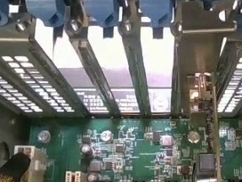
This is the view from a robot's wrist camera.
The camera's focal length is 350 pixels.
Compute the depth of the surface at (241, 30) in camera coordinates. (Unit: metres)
0.136 metres.
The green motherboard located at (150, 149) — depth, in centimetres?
23.5 centimetres.
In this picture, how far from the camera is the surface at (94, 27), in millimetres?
144 millimetres.
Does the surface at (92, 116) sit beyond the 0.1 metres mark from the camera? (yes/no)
Yes.
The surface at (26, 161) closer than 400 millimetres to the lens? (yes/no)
Yes.
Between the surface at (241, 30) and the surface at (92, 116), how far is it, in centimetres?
13.5 centimetres.
